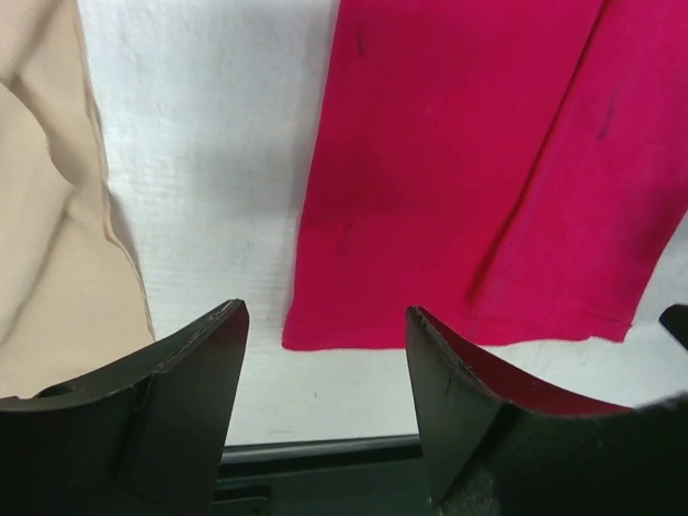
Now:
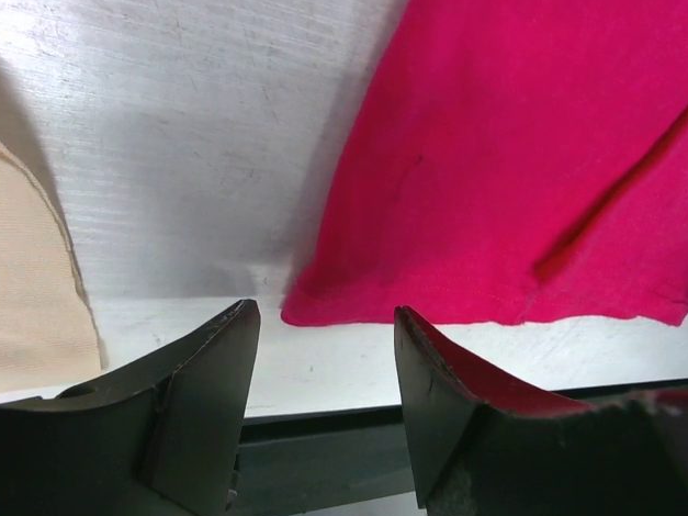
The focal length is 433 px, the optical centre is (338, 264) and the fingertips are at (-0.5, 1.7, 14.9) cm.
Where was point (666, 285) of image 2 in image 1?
[594, 307]
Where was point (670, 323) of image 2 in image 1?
[615, 340]
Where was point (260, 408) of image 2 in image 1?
[281, 434]
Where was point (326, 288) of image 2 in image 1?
[309, 317]
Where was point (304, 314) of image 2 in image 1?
[297, 339]
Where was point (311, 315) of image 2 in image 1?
[301, 341]
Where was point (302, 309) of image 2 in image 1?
[294, 335]
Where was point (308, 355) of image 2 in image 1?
[311, 381]
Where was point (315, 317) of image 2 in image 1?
[305, 342]
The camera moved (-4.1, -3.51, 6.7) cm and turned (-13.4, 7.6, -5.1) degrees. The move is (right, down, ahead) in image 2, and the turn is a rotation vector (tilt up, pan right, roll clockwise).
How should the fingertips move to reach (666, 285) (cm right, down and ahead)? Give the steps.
Match in image 1: (594, 307)
Lens distortion: small
With the camera's turn undone = (594, 307) rotated by (13.4, -7.6, 5.1) degrees = (521, 225)
Parallax in x = 521 - 666 = -145 px
Pixels from centre = 521 - 338 = 183 px
Depth = (focal length * move right - pixels from centre * move ahead) / parallax = (433 * (-4.1) - 183 * 6.7) / (-145) = (-1775.3 - 1226.1) / (-145) = -3001.4 / (-145) = 20.7 cm
Right of the camera: about 15.9 cm
Down from the camera: about 1.1 cm
From the fingertips = (right, down, depth) - fingertips = (15.9, 1.1, 20.7) - (-0.5, 1.7, 14.9) = (16.4, -0.6, 5.8) cm
Would closing now pinch that exact spot? no
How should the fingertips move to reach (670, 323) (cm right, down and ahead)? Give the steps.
Match in image 1: (615, 340)
Lens distortion: small
With the camera's turn undone = (615, 340) rotated by (13.4, -7.6, 5.1) degrees = (533, 256)
Parallax in x = 533 - 670 = -137 px
Pixels from centre = 533 - 338 = 195 px
Depth = (focal length * move right - pixels from centre * move ahead) / parallax = (433 * (-4.1) - 195 * 6.7) / (-137) = (-1775.3 - 1306.5) / (-137) = -3081.8 / (-137) = 22.5 cm
Right of the camera: about 17.5 cm
Down from the camera: about 3.1 cm
From the fingertips = (right, down, depth) - fingertips = (17.5, 3.1, 22.5) - (-0.5, 1.7, 14.9) = (18.0, 1.4, 7.6) cm
Would closing now pinch that exact spot? no
